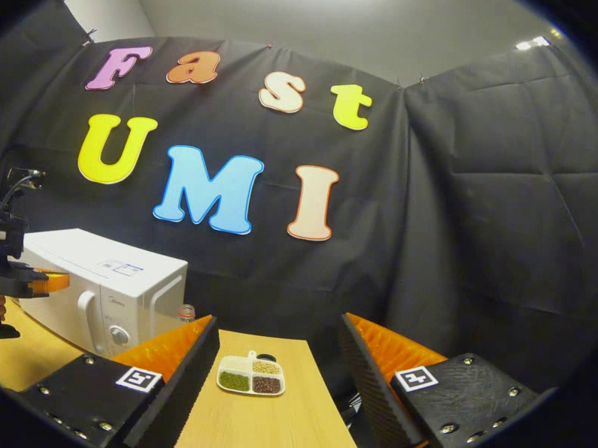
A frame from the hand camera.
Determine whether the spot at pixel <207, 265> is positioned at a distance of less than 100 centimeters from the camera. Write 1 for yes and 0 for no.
1
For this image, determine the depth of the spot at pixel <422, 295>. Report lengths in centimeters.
66.3 centimeters.
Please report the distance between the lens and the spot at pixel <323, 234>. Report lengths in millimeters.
874 millimeters.
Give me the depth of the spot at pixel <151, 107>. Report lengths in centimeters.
71.7 centimeters.
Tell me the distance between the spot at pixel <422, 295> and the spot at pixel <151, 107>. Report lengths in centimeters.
124.6 centimeters.
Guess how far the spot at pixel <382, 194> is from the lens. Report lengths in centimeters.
88.5 centimeters.
